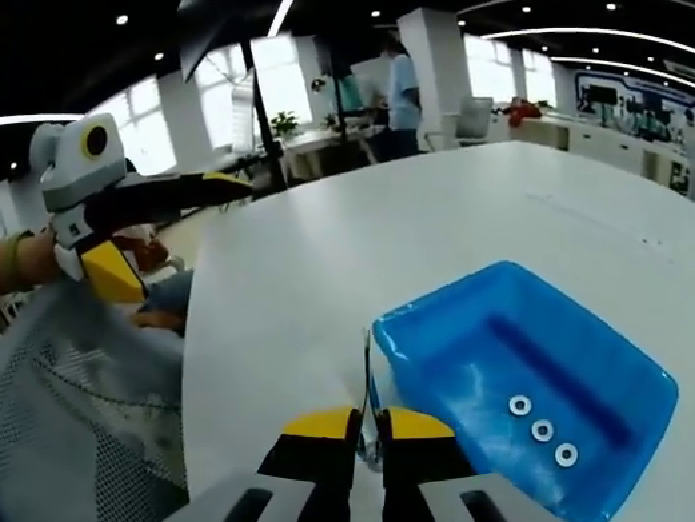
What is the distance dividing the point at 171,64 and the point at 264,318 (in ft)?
14.00

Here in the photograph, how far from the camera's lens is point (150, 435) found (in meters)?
0.16

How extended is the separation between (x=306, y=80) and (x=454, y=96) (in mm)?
2071

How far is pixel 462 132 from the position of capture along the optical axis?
1.87m

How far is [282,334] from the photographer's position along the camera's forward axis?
25.0 cm

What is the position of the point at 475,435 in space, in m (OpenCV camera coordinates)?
(0.075, 0.105, 0.132)

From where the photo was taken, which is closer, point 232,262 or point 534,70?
point 232,262

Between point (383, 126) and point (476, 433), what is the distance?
7.331ft

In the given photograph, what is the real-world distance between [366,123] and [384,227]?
194.2 cm

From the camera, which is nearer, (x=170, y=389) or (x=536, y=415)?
(x=536, y=415)

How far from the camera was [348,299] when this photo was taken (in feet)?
0.90

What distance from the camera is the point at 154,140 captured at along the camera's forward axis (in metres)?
2.97

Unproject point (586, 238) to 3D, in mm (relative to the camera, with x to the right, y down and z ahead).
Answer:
(320, -34, 279)

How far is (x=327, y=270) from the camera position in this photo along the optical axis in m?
0.33

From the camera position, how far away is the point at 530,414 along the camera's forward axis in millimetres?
131

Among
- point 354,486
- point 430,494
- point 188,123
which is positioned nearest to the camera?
point 430,494

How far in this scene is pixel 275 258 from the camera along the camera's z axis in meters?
0.38

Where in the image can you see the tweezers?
(366, 377)

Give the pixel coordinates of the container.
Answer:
(603, 457)
